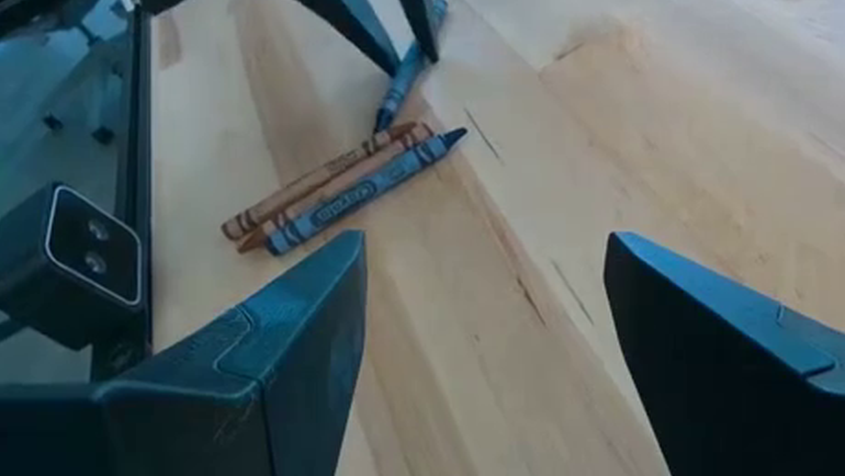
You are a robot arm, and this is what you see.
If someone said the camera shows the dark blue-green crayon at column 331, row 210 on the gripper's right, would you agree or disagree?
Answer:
Disagree.
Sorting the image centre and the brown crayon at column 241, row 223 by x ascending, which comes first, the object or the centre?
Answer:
The object.
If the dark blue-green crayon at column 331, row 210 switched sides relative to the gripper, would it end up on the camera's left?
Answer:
No.
